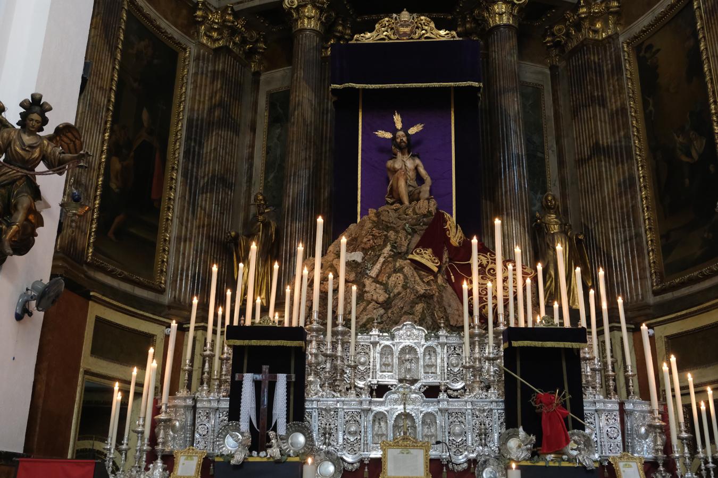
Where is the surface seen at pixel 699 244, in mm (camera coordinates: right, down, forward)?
(4790, 79, 10453)

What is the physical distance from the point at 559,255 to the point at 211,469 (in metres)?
3.33

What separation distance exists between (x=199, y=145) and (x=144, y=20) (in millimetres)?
2211

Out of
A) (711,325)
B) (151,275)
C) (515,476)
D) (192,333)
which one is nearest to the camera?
(515,476)

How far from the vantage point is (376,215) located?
9.80 m

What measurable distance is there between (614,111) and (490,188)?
2.41 meters

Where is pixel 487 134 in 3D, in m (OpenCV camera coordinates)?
(2.34, -1.89, 13.45)

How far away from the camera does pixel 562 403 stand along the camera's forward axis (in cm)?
563

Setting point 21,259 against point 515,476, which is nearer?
point 515,476

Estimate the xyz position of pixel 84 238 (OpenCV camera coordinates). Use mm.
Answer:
(-3690, -4, 9969)

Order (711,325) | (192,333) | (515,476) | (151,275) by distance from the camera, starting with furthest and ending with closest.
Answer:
(151,275) > (711,325) > (192,333) > (515,476)

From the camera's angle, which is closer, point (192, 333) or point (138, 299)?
point (192, 333)

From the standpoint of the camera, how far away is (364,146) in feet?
41.0

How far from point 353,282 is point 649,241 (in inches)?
207

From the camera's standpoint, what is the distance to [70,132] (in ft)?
20.6

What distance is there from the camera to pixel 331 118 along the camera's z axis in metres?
13.8

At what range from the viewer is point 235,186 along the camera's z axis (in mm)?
13508

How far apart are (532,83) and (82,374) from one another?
30.6ft

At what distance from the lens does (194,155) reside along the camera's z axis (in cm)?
1277

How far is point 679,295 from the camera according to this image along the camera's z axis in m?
10.6

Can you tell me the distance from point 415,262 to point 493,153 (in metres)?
4.92

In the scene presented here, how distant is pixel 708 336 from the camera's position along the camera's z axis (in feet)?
32.2

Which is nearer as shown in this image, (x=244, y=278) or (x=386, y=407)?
(x=386, y=407)
